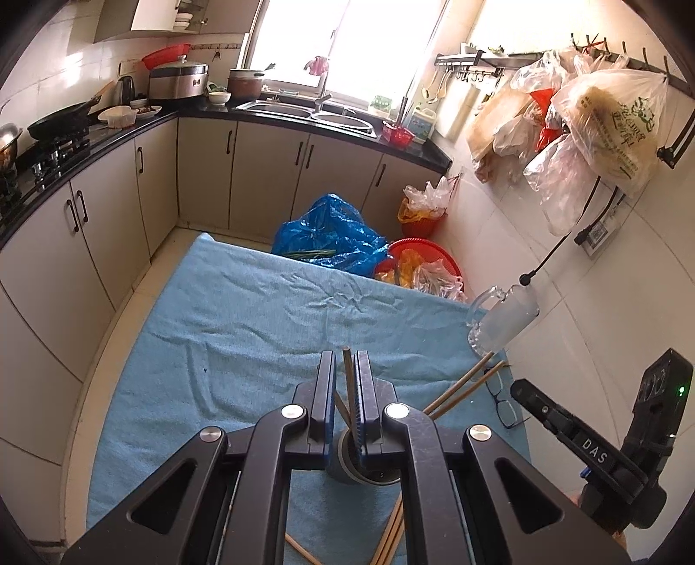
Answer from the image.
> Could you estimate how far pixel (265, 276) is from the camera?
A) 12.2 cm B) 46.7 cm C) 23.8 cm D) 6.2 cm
B) 46.7 cm
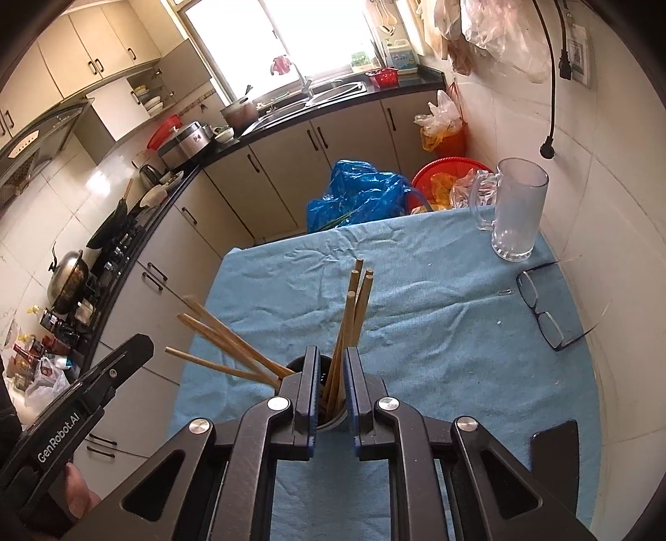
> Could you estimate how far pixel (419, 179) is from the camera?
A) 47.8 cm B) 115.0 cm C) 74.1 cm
C) 74.1 cm
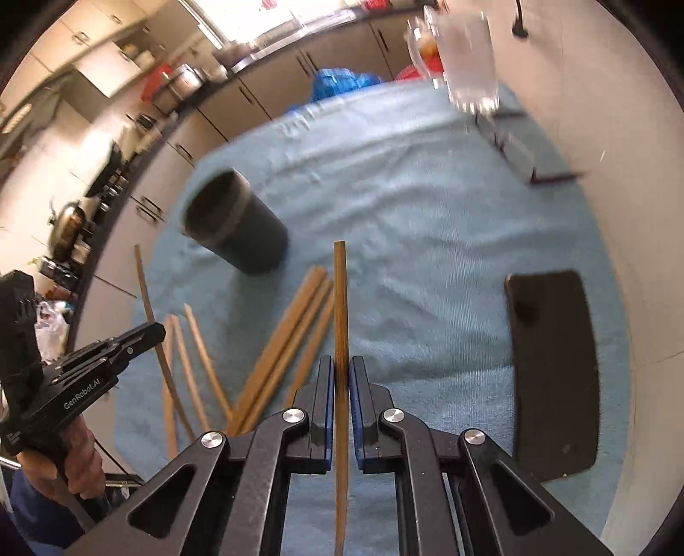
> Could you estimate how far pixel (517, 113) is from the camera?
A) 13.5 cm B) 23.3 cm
B) 23.3 cm
